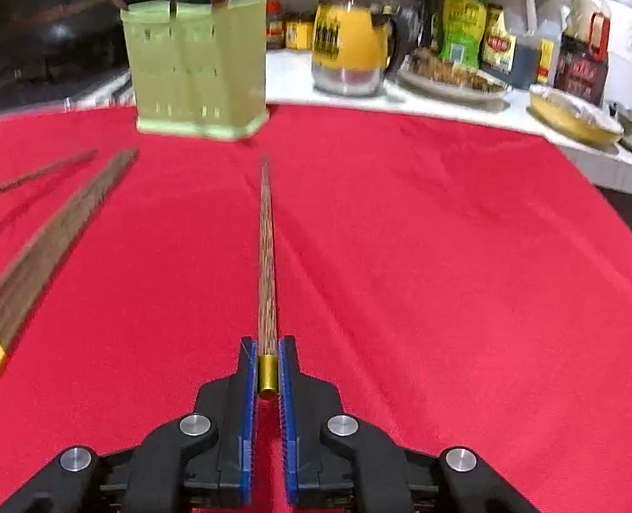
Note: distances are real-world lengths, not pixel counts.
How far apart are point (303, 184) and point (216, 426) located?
0.242 metres

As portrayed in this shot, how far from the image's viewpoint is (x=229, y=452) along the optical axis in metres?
0.067

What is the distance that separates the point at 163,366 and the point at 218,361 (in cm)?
2.7

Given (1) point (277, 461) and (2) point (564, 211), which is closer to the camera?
(1) point (277, 461)

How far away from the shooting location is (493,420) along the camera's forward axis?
156 mm

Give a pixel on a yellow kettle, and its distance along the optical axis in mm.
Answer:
(349, 42), 431 mm

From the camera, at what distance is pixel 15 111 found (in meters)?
0.449

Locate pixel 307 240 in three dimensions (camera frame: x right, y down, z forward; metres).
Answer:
(-0.005, -0.010, 0.245)

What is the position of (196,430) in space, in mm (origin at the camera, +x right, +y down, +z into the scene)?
(-23, 35, 70)

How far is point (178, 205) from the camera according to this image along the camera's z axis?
267mm

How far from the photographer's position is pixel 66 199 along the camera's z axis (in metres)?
0.267

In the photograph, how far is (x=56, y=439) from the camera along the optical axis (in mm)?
128

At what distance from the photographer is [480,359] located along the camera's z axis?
0.182 m

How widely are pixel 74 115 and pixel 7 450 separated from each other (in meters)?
0.455

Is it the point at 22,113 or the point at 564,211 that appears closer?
the point at 564,211

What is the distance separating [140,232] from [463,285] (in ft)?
0.697

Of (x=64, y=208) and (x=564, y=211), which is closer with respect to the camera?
(x=64, y=208)

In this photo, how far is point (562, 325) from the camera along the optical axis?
202mm
